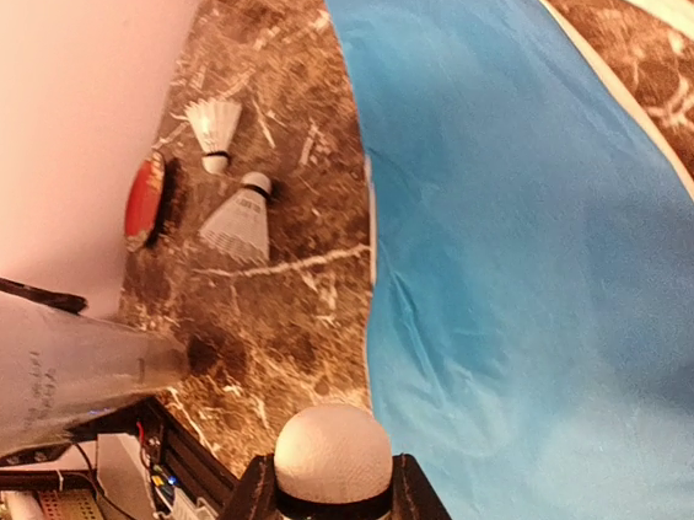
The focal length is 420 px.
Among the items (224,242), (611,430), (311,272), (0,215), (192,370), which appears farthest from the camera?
(0,215)

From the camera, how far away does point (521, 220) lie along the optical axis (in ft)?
0.678

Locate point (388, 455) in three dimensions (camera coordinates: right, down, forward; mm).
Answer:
(10, 44, 89)

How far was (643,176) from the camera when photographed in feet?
0.526

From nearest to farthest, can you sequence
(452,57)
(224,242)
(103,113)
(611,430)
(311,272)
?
1. (611,430)
2. (452,57)
3. (311,272)
4. (224,242)
5. (103,113)

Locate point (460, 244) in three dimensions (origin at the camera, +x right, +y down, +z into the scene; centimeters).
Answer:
(6.3, -0.9, 23.0)

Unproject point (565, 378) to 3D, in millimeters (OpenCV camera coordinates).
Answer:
(106, 57, 181)

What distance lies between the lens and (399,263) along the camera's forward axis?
0.253m

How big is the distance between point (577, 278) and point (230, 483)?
0.360m

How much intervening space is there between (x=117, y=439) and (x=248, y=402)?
397mm

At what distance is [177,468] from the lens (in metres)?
0.436

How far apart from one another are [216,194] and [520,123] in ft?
1.134

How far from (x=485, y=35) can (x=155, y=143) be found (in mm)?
586

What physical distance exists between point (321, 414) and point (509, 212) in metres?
0.163

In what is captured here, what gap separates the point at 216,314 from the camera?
417 mm

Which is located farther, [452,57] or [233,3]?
[233,3]

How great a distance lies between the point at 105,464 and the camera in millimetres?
616

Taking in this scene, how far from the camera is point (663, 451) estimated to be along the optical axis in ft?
0.455

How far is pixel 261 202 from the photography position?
0.369 metres

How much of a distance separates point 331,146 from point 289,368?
7.25 inches

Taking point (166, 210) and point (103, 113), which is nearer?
point (166, 210)

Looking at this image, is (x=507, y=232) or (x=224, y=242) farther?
(x=224, y=242)

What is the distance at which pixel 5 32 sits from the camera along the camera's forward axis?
45.7 centimetres
